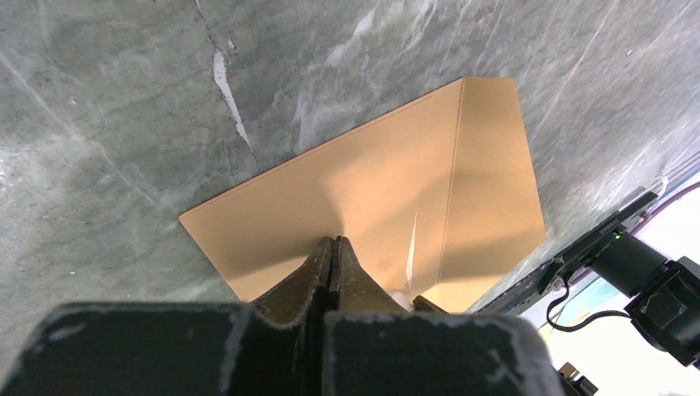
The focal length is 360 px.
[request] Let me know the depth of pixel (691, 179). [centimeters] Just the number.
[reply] 58.1
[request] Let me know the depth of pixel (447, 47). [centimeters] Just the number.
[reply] 12.1
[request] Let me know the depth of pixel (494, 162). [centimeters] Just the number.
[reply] 16.5
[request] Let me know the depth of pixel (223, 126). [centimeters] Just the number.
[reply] 9.5
